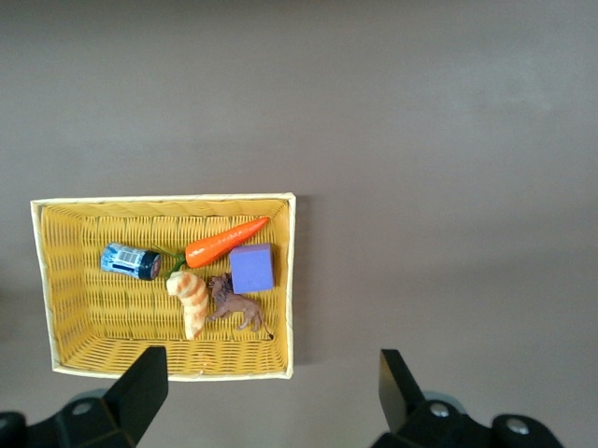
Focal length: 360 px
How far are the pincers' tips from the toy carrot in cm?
42.6

